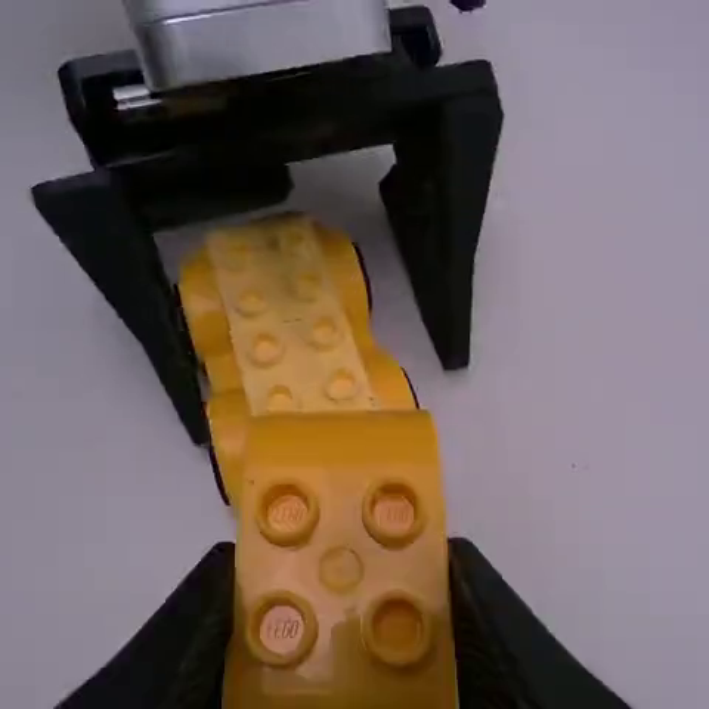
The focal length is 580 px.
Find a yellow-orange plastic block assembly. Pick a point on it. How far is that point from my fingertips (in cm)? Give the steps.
Where the fingertips would meet: pixel (348, 573), depth ≈ 9.5 cm
Yellow-orange plastic block assembly: pixel (340, 594), depth ≈ 8.6 cm
Ahead = object depth − fingertip depth = 8.6 − 9.5 = -0.9 cm
Right of the fingertips ≈ -0.1 cm
Down from the fingertips ≈ 0.0 cm
Straight-line distance = √(ahead² + right² + down²) = √((-0.9)² + (-0.1)² + 0.0²) = 0.9 cm
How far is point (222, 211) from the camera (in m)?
0.198
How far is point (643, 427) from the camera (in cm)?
19.1
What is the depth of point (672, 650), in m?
0.161
